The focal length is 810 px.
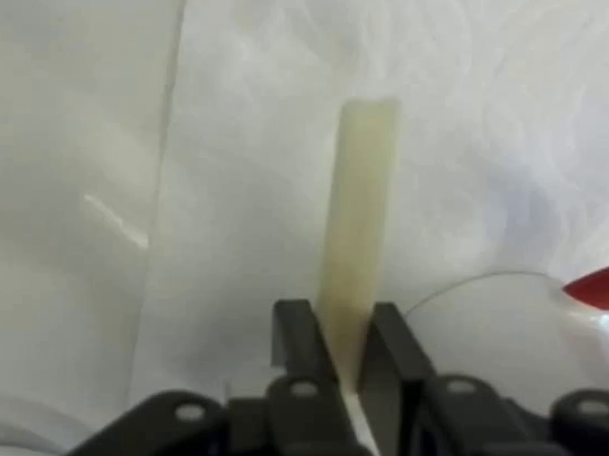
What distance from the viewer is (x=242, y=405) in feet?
0.431

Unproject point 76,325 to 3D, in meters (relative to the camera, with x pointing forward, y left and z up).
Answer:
(0.227, 0.066, -0.028)

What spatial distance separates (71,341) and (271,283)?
2.41 inches

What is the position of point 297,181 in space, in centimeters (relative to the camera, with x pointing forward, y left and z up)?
(21.6, 0.2, 1.2)

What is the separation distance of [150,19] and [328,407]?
0.338ft

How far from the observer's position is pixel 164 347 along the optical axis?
0.239 meters

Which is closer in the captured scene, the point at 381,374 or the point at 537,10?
the point at 381,374

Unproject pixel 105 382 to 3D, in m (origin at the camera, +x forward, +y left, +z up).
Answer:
(0.242, 0.061, -0.048)

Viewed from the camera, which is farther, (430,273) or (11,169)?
(430,273)

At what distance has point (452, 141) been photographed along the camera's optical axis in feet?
0.717

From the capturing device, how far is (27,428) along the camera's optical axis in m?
0.246

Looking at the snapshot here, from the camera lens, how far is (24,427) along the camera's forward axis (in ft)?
0.807

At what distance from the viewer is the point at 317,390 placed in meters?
0.127

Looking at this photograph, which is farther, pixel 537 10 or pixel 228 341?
pixel 228 341

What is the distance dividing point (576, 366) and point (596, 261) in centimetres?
5.3

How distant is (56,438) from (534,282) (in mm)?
155

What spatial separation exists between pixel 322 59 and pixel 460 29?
33 mm

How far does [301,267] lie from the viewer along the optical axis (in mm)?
233

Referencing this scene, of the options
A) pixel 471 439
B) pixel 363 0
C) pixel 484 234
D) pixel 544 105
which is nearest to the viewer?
pixel 471 439

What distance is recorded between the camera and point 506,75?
211 mm

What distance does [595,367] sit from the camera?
210mm

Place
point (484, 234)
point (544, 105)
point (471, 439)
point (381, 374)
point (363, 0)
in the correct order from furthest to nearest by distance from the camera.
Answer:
1. point (484, 234)
2. point (544, 105)
3. point (363, 0)
4. point (381, 374)
5. point (471, 439)

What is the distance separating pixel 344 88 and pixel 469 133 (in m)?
0.037
